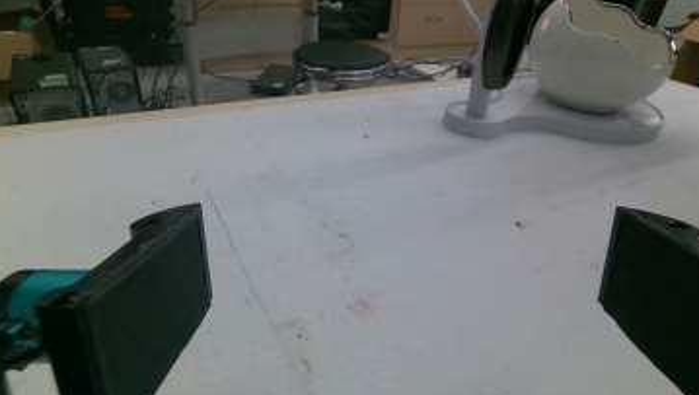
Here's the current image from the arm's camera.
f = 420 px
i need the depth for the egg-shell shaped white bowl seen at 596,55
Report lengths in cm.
37.2 cm.
